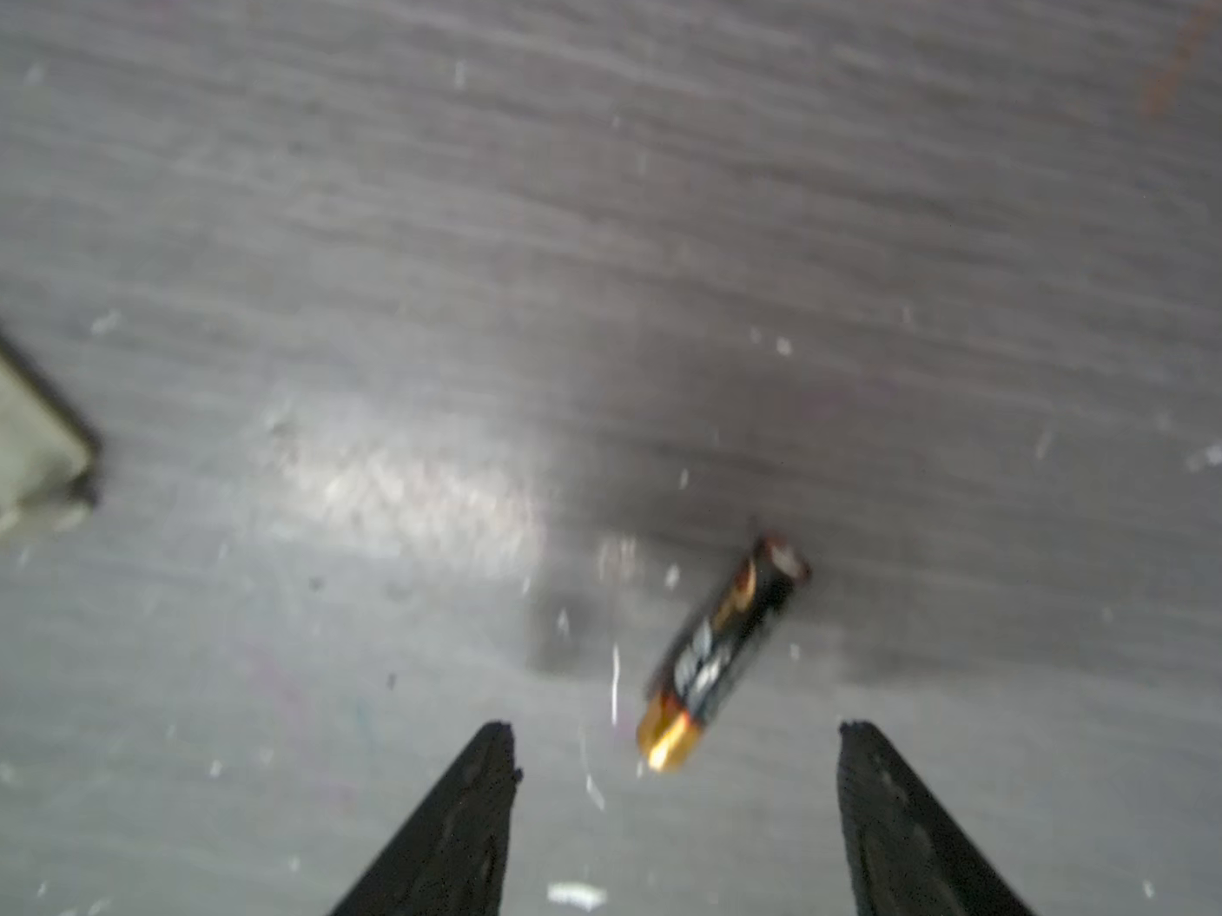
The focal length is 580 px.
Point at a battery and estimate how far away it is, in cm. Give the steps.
Position in the image: (721, 638)
Endpoints: (642, 755), (786, 543)
Size in the image = √((786 - 642)² + (755 - 543)²) = 256 px
Physical size ≈ 4.5 cm
Distance from the camera = focal length × physical size / size in the image = 580 × 4.5 / 256 = 10.2 cm
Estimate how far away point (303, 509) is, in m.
0.098
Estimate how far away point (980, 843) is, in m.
0.121
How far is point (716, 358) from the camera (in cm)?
8.7
